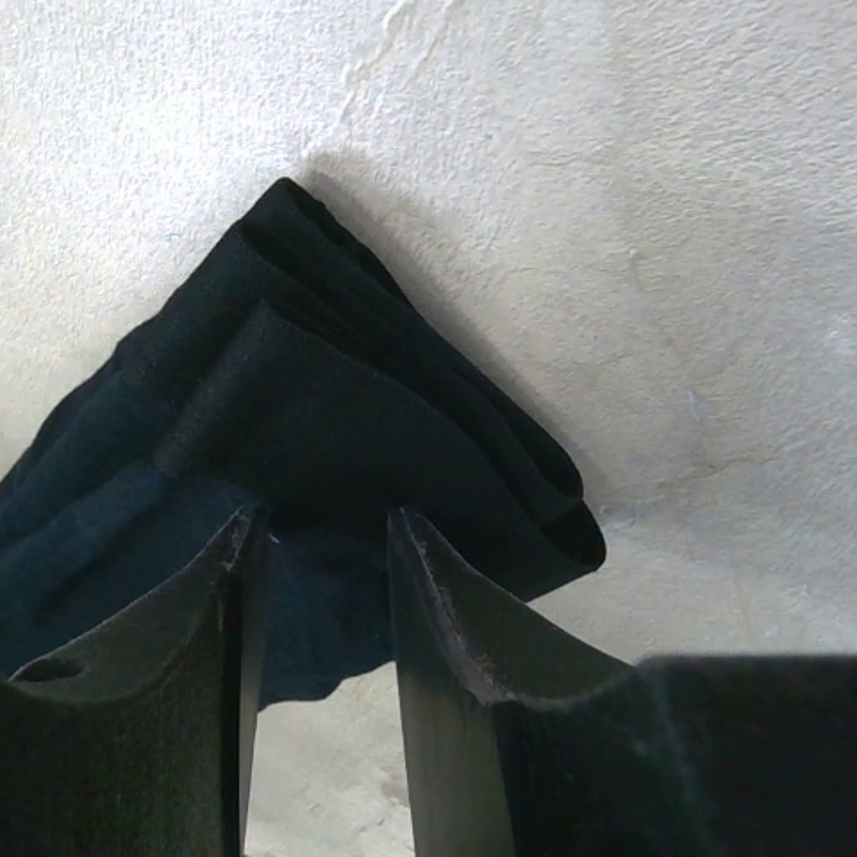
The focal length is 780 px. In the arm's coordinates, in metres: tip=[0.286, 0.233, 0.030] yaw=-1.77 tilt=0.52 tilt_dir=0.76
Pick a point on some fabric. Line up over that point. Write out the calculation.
Fabric: at (288, 400)
Going straight down, the gripper lands at: (345, 498)
Gap right in the image ≈ -0.011 m
Gap up in the image ≈ 0.020 m
Image right, in the arm's axes = (cos(yaw), sin(yaw)) = (cos(-1.77), sin(-1.77)) = (-0.198, -0.980)
Image up, in the arm's axes = (-sin(yaw), cos(yaw)) = (0.980, -0.198)
Move = gap right × image right + gap up × image up = -0.011 × (-0.198, -0.980) + 0.020 × (0.980, -0.198) = (0.022, 0.007) m
Goal = tip + move = (0.286, 0.233) + (0.022, 0.007) = (0.308, 0.240) m
Distance to move = √(0.022² + 0.007²) = 0.023 m
Lined up already (within 0.02 m)? 0.023 ≥ 0.02, so no
